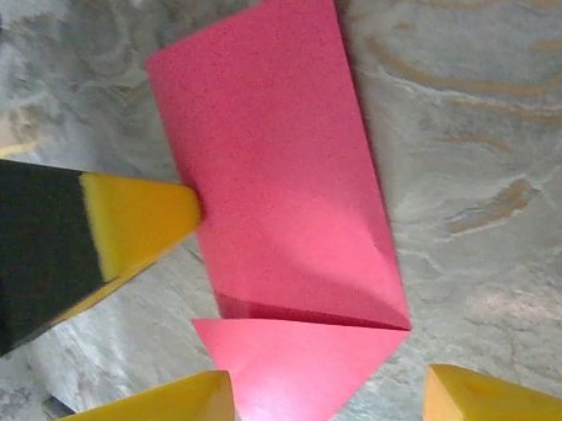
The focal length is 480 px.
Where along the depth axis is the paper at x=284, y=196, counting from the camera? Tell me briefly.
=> Measured from the camera, the paper at x=284, y=196 is 151 millimeters away.
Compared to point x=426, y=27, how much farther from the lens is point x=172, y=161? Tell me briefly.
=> Depth-wise, point x=172, y=161 exceeds point x=426, y=27 by 102 millimeters.
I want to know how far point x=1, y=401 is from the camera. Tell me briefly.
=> The distance between the lens and point x=1, y=401 is 646 millimeters.
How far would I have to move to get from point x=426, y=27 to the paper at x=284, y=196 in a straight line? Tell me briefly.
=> The paper at x=284, y=196 lies at a distance from point x=426, y=27 of about 67 millimeters.
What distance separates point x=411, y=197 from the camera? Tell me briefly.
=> The distance from the camera to point x=411, y=197 is 121 millimeters.
